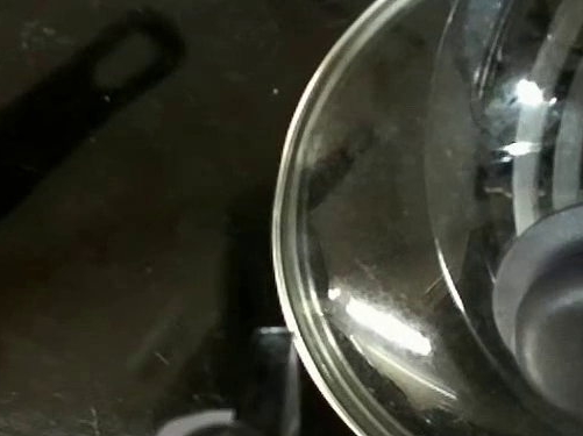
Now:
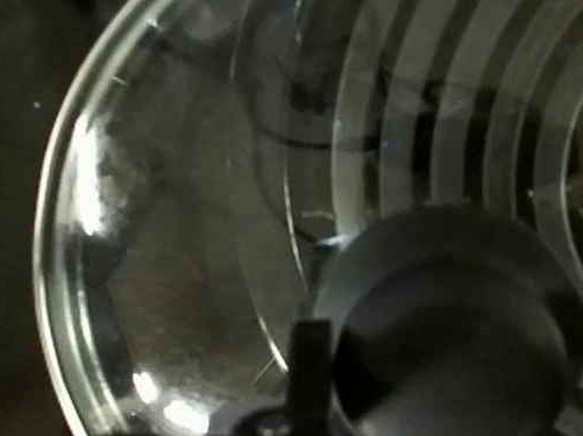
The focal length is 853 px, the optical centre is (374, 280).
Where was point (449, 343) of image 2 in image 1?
out of view
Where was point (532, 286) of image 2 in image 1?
out of view
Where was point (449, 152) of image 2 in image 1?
out of view
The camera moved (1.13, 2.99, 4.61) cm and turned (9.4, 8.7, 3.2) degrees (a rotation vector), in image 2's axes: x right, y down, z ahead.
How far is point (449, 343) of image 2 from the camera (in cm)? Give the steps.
Same point in image 1: out of view, so can't triangulate
Estimated depth ≈ 15.8 cm
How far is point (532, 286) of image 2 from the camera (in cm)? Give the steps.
Same point in image 1: out of view, so can't triangulate
Estimated depth ≈ 16.3 cm
